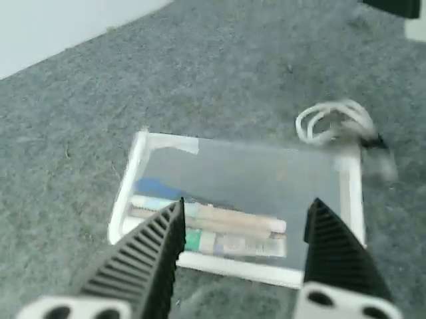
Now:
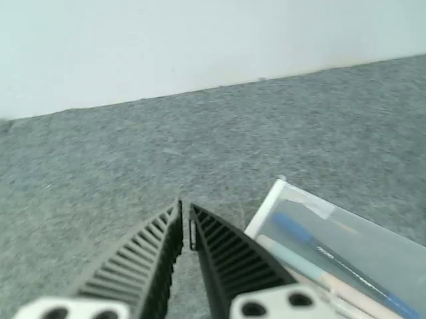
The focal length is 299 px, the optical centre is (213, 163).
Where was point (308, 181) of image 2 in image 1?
[176, 122]
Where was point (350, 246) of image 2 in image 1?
[224, 170]
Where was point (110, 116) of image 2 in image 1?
out of view
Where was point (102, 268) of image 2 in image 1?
on the gripper
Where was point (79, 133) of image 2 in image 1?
out of view
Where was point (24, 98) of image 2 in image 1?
out of view
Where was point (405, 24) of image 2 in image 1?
out of view
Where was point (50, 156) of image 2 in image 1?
out of view
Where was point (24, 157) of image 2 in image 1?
out of view
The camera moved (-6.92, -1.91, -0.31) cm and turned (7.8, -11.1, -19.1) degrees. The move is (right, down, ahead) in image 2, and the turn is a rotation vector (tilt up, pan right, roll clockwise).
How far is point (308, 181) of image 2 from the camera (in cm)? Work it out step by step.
Match in image 1: (176, 122)
Lens distortion: small
Corrected for the turn = (176, 122) rotated by (-7.8, 11.1, 19.1) degrees = (242, 162)
Parallax in x = 242 - 308 = -66 px
Pixels from centre = 242 - 213 = 29 px
Depth = (focal length * move right - pixels from centre * move ahead) / parallax = (299 * (-6.92) - 29 * (-0.31)) / (-66) = (-2069.08 - (-8.99)) / (-66) = -2060.09 / (-66) = 31.2 cm
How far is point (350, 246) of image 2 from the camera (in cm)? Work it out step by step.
Match in image 1: (224, 170)
Lens distortion: small
Corrected for the turn = (224, 170) rotated by (-7.8, 11.1, 19.1) degrees = (273, 224)
Parallax in x = 273 - 350 = -77 px
Pixels from centre = 273 - 213 = 60 px
Depth = (focal length * move right - pixels from centre * move ahead) / parallax = (299 * (-6.92) - 60 * (-0.31)) / (-77) = (-2069.08 - (-18.6)) / (-77) = -2050.48 / (-77) = 26.6 cm
